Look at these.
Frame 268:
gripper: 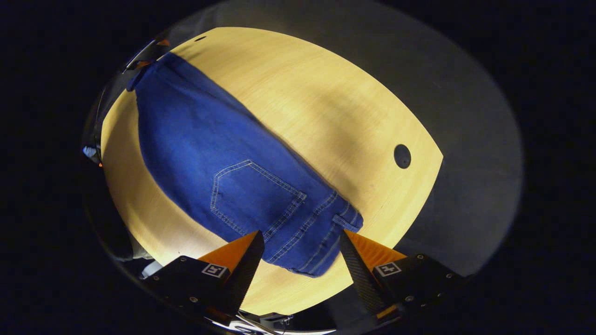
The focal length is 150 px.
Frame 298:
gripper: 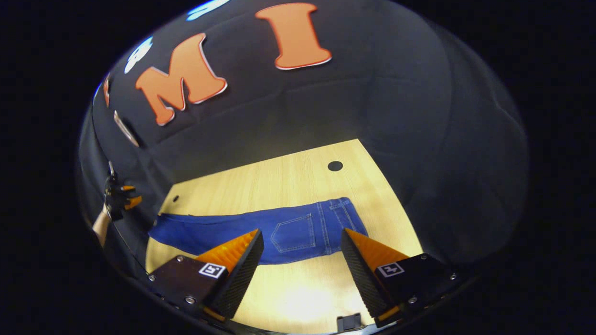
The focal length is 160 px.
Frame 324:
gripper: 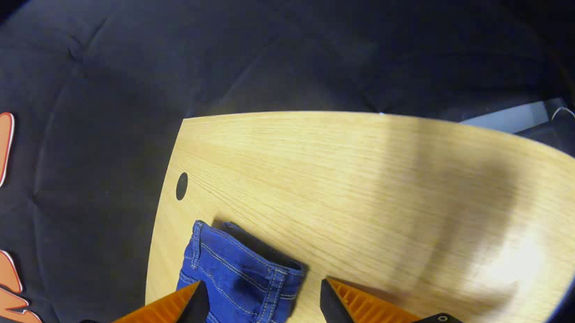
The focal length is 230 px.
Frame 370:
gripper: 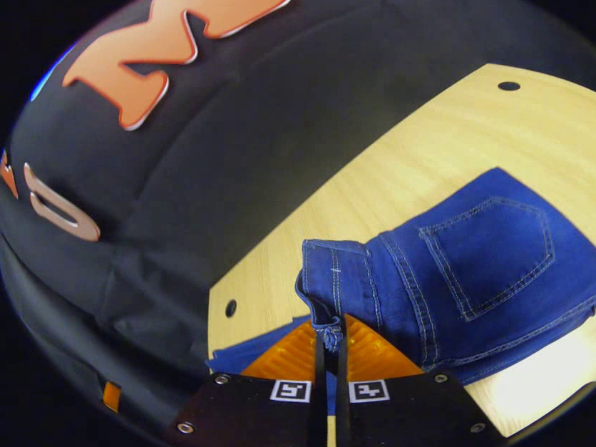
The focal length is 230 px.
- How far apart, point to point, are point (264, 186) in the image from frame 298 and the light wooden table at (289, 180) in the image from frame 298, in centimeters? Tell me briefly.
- Estimated: 8.1 cm.
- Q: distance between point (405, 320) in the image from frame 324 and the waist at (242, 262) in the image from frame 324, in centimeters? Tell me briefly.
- Somewhere around 13.5 cm.
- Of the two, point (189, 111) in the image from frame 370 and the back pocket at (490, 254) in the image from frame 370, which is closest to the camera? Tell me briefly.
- Looks like the back pocket at (490, 254) in the image from frame 370.
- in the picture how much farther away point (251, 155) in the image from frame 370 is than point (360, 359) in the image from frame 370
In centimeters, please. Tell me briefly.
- About 29.7 cm.
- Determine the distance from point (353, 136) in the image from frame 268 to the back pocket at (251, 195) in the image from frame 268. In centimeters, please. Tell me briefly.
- 21.7 cm or so.
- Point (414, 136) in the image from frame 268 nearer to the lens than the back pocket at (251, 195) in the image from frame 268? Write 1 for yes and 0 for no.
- 0
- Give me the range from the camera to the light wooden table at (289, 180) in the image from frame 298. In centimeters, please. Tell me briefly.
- It's about 46.3 cm away.
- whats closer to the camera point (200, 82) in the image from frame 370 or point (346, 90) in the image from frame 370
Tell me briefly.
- Point (200, 82) in the image from frame 370, it seems.
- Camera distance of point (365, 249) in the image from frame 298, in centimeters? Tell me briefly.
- I'd say 9.4 cm.
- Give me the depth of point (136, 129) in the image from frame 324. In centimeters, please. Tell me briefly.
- The camera is 43.6 cm from point (136, 129) in the image from frame 324.
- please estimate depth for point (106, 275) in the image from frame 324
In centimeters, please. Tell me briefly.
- 37.3 cm or so.
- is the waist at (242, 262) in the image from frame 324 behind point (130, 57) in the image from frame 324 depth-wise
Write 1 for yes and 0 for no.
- 0
